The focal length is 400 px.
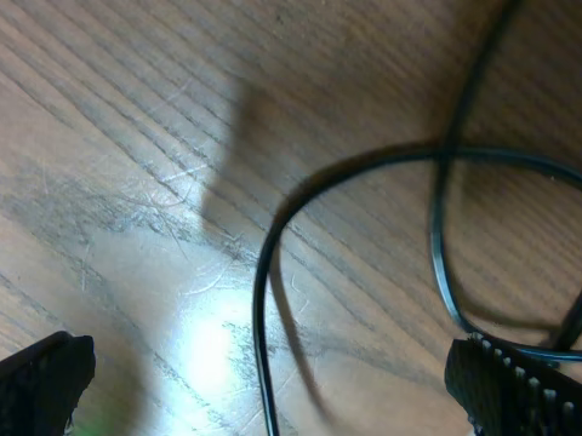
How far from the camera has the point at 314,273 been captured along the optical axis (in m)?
0.144

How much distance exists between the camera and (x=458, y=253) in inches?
5.45

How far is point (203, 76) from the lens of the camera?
12.5 centimetres

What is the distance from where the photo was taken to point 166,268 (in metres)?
0.148

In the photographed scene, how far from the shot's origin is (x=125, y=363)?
6.44 inches

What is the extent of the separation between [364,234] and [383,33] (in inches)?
2.52

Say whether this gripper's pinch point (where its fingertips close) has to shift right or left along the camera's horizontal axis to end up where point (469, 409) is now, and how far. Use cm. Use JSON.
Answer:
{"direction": "right", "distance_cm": 4.7}

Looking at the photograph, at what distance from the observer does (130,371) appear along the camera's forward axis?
0.540ft

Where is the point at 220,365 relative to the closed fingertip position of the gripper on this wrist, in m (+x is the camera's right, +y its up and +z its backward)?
(-0.024, -0.027, -0.065)

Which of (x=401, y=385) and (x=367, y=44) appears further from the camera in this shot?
(x=401, y=385)

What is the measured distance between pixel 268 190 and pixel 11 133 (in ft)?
0.311

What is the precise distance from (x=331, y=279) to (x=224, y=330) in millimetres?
48

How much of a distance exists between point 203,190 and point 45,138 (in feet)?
0.195

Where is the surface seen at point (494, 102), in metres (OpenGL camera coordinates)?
(0.062, 0.035, -0.122)

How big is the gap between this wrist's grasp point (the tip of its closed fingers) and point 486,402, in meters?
0.049

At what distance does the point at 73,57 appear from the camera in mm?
126

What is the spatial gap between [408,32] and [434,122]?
28 millimetres

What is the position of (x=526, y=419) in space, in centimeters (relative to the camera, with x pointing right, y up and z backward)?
(4.3, -3.7, -7.4)

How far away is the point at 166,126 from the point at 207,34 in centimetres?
3.2

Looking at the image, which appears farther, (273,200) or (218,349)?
(218,349)

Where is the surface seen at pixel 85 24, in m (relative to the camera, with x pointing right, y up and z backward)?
(-0.066, 0.062, -0.122)

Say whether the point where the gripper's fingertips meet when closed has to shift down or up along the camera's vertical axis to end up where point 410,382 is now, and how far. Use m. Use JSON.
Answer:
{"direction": "down", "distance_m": 0.031}

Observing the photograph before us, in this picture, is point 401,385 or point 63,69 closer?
point 63,69

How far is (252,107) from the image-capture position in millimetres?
127

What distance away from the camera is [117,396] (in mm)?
170
